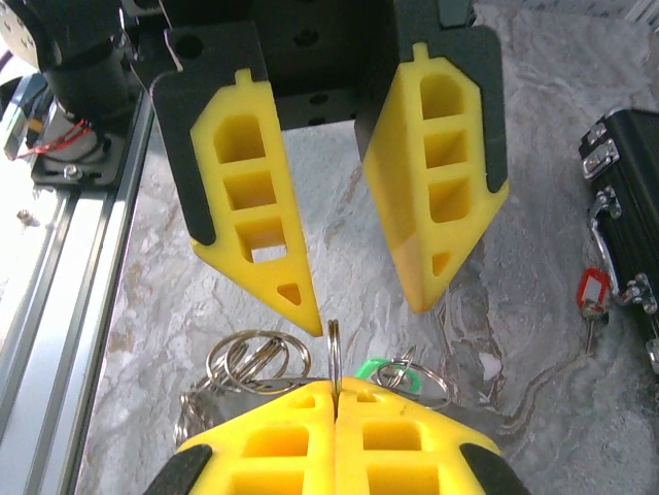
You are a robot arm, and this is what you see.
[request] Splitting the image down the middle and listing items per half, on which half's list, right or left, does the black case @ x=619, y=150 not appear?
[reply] Left.
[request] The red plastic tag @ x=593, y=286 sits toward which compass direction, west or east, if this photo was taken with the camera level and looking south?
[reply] West.
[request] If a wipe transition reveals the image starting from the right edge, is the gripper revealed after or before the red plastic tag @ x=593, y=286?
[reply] After.
